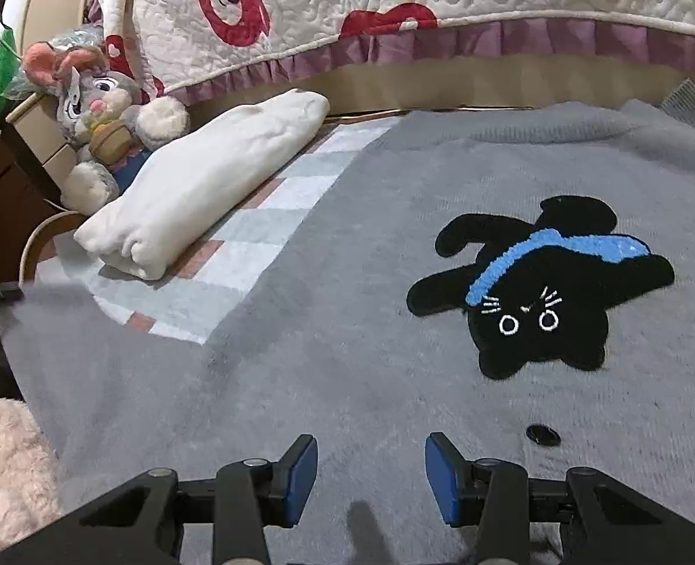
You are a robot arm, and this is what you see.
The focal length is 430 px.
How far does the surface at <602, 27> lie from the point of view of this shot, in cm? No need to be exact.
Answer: 36 cm
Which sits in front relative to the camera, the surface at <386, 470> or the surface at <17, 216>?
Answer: the surface at <386, 470>
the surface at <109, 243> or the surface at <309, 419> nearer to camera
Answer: the surface at <309, 419>
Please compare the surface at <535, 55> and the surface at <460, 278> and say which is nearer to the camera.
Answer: the surface at <460, 278>
